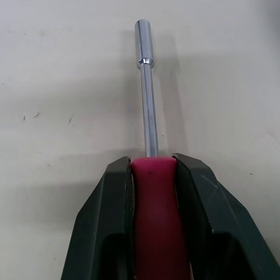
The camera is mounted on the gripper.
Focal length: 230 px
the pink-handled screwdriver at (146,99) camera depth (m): 0.108
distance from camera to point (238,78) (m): 0.127
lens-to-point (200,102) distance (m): 0.121
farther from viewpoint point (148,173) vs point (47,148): point (47,148)
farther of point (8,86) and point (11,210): point (8,86)
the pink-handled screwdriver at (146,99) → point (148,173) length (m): 0.039
